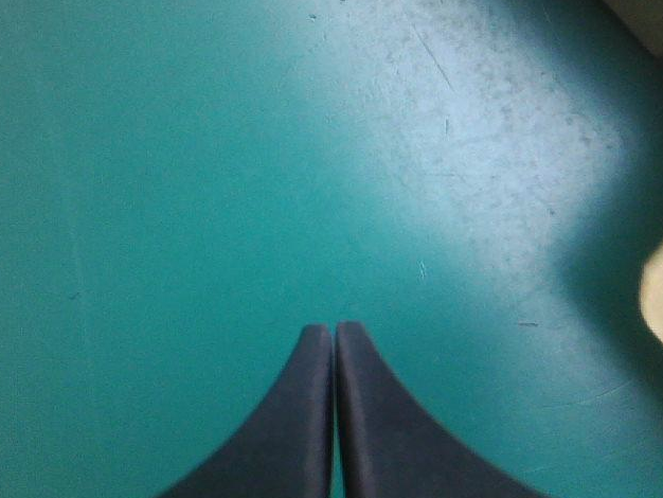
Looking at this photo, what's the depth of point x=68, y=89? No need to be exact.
29 centimeters
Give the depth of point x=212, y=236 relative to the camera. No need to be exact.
27 centimeters
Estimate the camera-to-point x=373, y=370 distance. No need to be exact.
9 centimeters
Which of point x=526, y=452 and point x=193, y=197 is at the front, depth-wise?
point x=526, y=452
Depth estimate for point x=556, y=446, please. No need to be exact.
24 centimeters
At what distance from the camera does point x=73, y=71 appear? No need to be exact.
29 centimeters
